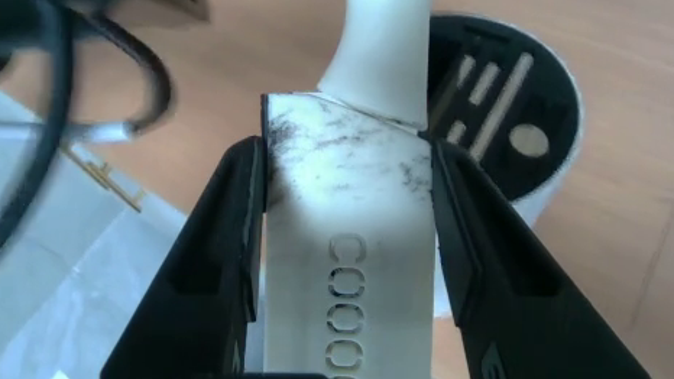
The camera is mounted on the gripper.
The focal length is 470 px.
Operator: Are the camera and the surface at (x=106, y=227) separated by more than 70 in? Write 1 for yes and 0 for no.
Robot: 0
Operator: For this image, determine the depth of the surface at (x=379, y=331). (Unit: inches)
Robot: About 5 in
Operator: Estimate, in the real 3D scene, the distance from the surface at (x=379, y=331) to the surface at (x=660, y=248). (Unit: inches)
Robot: About 17 in
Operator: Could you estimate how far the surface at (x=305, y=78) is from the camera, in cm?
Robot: About 58 cm
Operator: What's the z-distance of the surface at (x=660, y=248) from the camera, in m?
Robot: About 0.45 m
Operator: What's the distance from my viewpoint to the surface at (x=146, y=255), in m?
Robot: About 1.40 m
